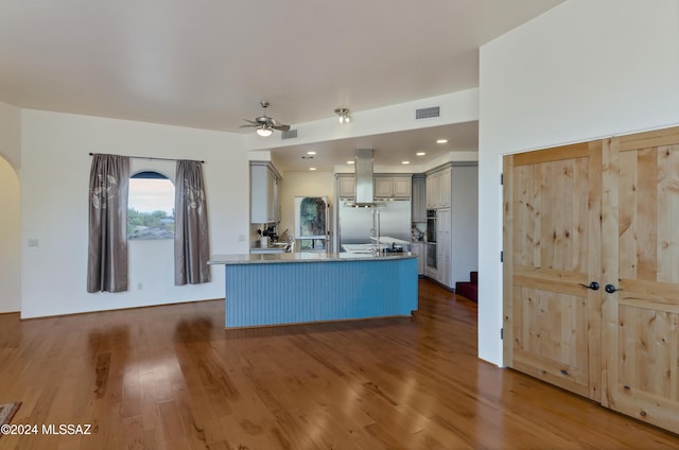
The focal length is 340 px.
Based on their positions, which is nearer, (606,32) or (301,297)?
(606,32)

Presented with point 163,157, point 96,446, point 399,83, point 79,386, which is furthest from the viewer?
point 163,157

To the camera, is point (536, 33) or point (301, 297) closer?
point (536, 33)

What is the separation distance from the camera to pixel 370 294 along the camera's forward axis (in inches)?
187

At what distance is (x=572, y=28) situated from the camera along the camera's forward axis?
2598mm

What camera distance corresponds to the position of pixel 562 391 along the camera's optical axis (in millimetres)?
2711

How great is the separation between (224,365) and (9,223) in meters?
4.86

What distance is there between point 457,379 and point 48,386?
11.5ft

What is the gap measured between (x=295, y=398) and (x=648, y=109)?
3.23m

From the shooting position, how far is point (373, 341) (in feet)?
12.8

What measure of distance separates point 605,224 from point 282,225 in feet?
22.9

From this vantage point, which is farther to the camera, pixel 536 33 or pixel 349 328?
pixel 349 328

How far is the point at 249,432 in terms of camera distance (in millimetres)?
2211

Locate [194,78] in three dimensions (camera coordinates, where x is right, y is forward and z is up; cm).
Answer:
(-160, 372, 163)

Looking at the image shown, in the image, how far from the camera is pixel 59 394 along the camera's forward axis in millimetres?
2717

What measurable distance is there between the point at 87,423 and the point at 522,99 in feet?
13.8

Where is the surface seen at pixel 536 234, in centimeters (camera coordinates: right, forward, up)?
(171, 292, -8)

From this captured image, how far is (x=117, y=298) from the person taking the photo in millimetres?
5293

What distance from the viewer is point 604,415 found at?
2.37 meters

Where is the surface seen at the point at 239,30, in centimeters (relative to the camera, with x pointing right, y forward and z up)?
(-84, 283, 164)

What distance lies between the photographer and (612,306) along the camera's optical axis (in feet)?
7.95

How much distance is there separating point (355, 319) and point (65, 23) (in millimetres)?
4343

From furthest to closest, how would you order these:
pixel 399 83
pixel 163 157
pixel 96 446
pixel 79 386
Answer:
1. pixel 163 157
2. pixel 399 83
3. pixel 79 386
4. pixel 96 446
